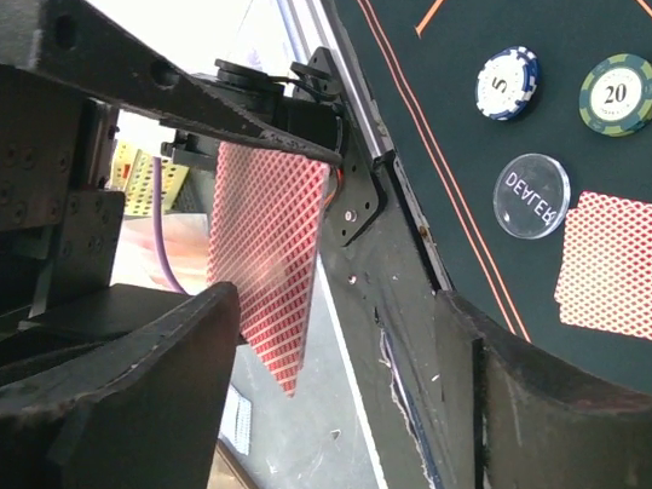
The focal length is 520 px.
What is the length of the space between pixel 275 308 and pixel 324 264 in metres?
0.339

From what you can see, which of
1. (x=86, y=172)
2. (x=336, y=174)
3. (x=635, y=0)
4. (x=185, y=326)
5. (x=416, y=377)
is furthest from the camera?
(x=336, y=174)

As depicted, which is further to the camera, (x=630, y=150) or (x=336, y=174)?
(x=336, y=174)

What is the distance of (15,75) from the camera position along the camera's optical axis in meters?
0.128

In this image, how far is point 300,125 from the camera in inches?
17.20

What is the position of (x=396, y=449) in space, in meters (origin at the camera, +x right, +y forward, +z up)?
(0.054, 0.396, -0.156)

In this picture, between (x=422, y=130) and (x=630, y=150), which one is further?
(x=422, y=130)

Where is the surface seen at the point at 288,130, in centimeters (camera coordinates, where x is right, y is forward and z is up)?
(-3.0, 43.2, 9.5)

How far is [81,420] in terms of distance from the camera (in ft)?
0.216

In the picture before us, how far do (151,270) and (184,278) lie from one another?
48 millimetres

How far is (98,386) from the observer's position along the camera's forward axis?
0.256 ft

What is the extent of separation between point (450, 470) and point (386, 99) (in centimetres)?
28.6

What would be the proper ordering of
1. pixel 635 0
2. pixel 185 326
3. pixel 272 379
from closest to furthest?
pixel 185 326, pixel 635 0, pixel 272 379

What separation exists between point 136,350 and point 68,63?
2.83 inches

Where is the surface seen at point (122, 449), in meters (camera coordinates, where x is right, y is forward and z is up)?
(-0.029, 0.077, -0.030)

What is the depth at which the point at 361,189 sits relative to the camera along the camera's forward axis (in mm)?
441

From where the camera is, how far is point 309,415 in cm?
50.8

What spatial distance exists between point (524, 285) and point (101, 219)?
23.0 centimetres

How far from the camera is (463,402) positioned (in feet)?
0.328

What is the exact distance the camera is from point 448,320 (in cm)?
11.8

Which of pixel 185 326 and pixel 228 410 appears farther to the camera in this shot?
pixel 228 410

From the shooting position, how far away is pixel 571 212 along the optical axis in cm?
27.7
